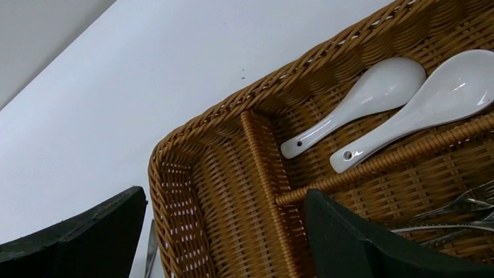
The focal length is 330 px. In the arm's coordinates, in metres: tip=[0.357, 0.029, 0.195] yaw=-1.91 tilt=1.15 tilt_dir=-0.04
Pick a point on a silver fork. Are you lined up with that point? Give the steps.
Silver fork: pixel (478, 198)
Spot straight below the gripper: (337, 204)
Error right in the picture ≈ 0.103 m
Error up in the picture ≈ 0.002 m
Picture right, in the arm's axes = (cos(yaw), sin(yaw)) = (cos(-1.91), sin(-1.91)) = (-0.333, -0.943)
Picture up, in the arm's axes = (-sin(yaw), cos(yaw)) = (0.943, -0.333)
Move = error right × picture right + error up × picture up = 0.103 × (-0.333, -0.943) + 0.002 × (0.943, -0.333) = (-0.032, -0.098) m
Target = tip + move = (0.357, 0.029) + (-0.032, -0.098) = (0.325, -0.069) m
Length of the move = √((-0.032)² + (-0.098)²) = 0.103 m
Lined up (within 0.02 m)? 0.103 ≥ 0.02, so no
